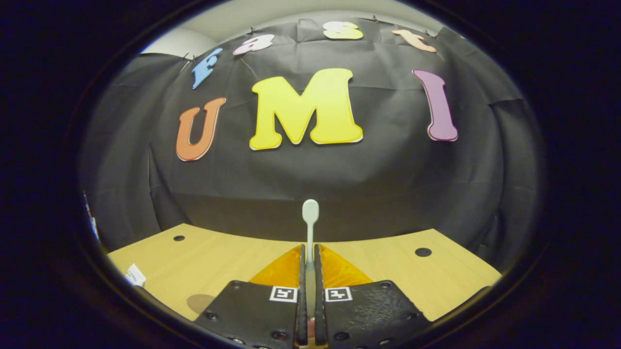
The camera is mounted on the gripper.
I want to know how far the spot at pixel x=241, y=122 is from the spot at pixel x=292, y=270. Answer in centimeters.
57.6 cm.

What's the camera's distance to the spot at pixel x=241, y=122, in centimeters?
50.6 cm.

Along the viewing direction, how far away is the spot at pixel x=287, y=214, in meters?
0.478 m.

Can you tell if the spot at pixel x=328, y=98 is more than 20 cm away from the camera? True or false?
True.

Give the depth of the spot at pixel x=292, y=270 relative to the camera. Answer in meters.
0.095 m.

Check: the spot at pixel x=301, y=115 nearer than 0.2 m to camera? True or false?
False.

